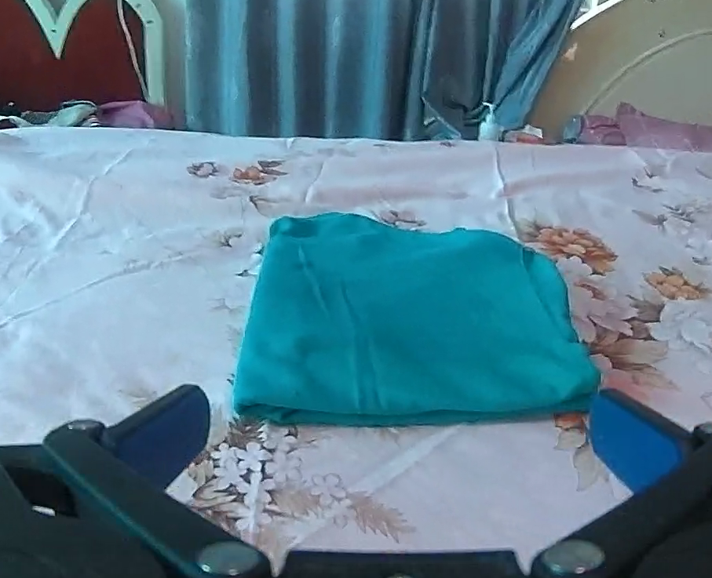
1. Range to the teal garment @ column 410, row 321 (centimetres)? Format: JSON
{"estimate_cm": 45.1}
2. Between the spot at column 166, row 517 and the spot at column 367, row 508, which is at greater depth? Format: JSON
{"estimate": "spot at column 367, row 508"}
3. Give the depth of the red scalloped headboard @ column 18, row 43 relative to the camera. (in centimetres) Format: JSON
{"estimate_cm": 169.1}
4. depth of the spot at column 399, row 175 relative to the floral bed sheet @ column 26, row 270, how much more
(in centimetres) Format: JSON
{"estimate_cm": 22.1}
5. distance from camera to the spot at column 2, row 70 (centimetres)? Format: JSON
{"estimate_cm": 173.0}
